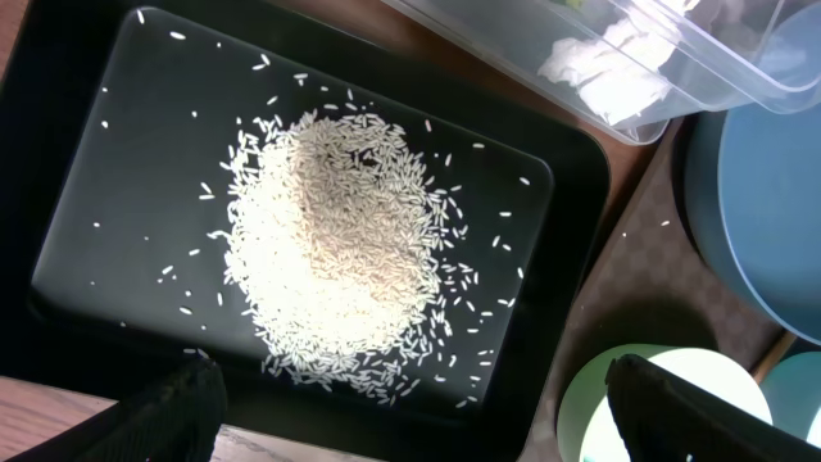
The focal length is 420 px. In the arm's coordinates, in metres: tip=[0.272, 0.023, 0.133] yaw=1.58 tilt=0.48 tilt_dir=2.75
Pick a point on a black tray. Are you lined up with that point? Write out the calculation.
Black tray: at (69, 352)
Going straight down, the gripper lands at: (361, 287)
Gap right in the image ≈ -0.141 m
Gap up in the image ≈ -0.029 m
Image right, in the arm's axes = (cos(yaw), sin(yaw)) = (cos(1.58), sin(1.58)) = (-0.009, 1.000)
Image up, in the arm's axes = (-sin(yaw), cos(yaw)) = (-1.000, -0.009)
Move = gap right * image right + gap up * image up = -0.141 * (-0.009, 1.000) + (-0.029) * (-1.000, -0.009) = (0.030, -0.141) m
Goal = tip + move = (0.272, 0.023) + (0.030, -0.141) = (0.302, -0.118) m
Length of the move = sqrt(0.030^2 + (-0.141)^2) = 0.144 m
Lined up (within 0.02 m)? 0.144 >= 0.02, so no
